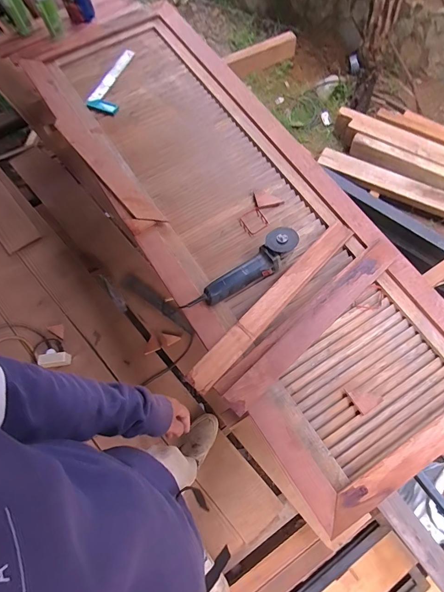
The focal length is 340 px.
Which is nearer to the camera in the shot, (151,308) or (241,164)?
(241,164)

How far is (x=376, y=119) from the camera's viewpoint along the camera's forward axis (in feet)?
7.875

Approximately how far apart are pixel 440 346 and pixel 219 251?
64.8cm

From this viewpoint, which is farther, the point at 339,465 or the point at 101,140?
the point at 101,140

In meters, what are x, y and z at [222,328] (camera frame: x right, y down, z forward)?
(0.006, 0.091, 0.894)

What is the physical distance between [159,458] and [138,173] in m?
0.895

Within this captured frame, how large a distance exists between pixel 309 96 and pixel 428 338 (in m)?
2.318

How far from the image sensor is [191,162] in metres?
1.148

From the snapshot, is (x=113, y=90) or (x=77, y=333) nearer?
(x=113, y=90)

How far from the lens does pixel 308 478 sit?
2.324 feet

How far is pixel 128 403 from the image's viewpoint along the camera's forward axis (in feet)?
1.676

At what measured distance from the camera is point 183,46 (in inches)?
50.67

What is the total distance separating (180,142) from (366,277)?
745mm

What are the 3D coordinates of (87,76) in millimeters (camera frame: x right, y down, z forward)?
(-448, -737, 1317)

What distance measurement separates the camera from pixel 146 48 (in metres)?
1.375

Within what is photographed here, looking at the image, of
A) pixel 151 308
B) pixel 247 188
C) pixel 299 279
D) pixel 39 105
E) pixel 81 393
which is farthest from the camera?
pixel 39 105

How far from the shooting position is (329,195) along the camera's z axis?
1002 mm

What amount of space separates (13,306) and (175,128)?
1.042 meters

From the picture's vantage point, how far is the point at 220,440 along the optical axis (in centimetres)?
122.0

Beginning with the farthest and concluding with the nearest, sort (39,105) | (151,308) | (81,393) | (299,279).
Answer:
1. (39,105)
2. (151,308)
3. (299,279)
4. (81,393)

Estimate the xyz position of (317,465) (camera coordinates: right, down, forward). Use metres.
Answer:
(0.219, 0.390, 0.711)

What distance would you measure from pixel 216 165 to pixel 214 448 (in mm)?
983

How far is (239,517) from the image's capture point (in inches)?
43.49
